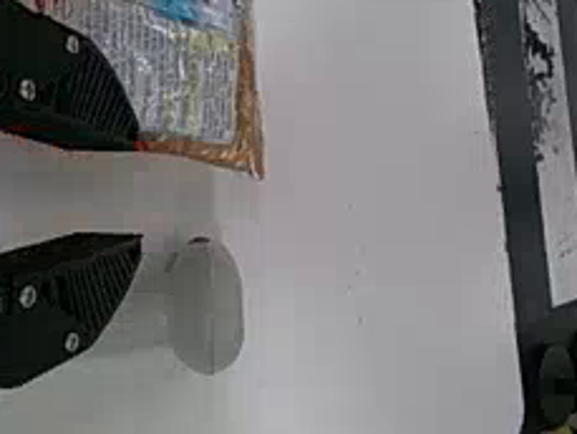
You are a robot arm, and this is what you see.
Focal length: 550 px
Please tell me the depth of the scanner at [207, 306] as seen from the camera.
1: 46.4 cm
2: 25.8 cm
2
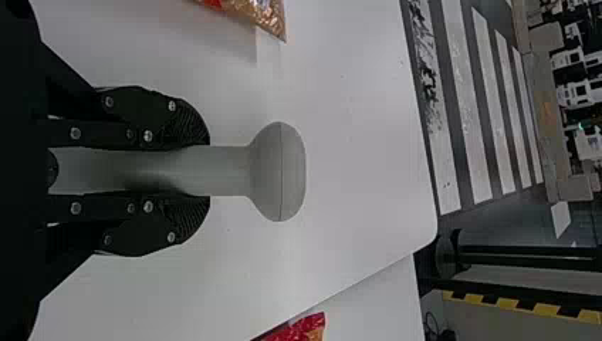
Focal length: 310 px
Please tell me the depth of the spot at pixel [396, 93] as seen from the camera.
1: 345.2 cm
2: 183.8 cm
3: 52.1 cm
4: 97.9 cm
3
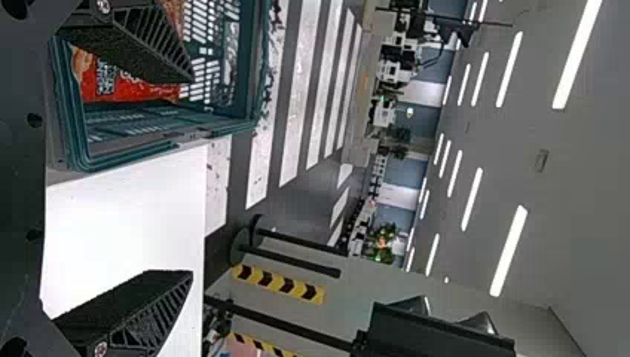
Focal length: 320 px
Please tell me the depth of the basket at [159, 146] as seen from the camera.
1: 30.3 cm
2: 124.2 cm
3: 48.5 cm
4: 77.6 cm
1
